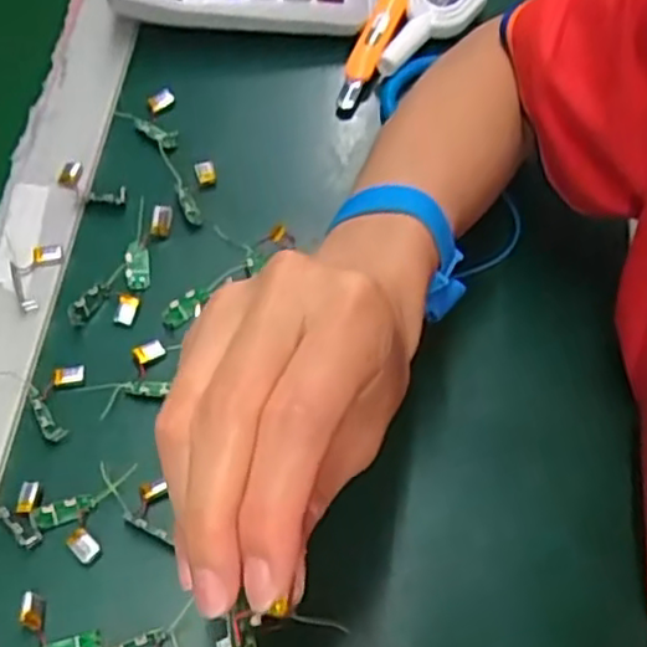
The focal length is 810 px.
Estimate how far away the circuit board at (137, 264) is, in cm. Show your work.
Edges: (137, 241), (137, 293)
True span ≈ 2.8 cm
Apparent span = 293 − 241 = 52 px
Depth = focal length × true span / apparent span = 810 × 2.8 / 52 = 43.6 cm
